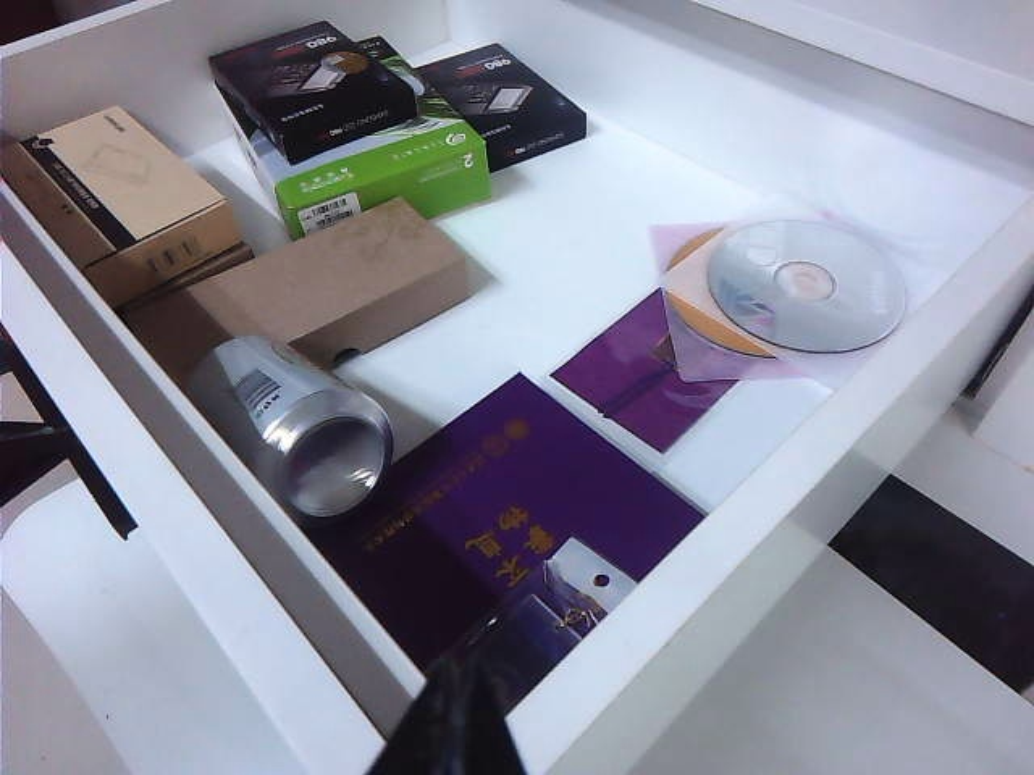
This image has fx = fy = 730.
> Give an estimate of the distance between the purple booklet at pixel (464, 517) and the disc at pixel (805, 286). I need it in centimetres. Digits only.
26.4
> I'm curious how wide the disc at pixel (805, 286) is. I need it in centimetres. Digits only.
11.4
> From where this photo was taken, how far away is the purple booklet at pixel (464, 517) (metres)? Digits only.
0.339
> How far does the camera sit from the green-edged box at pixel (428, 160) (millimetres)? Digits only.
488
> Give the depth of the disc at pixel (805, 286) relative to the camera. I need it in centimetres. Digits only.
45.8
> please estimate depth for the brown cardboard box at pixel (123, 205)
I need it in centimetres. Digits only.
43.3
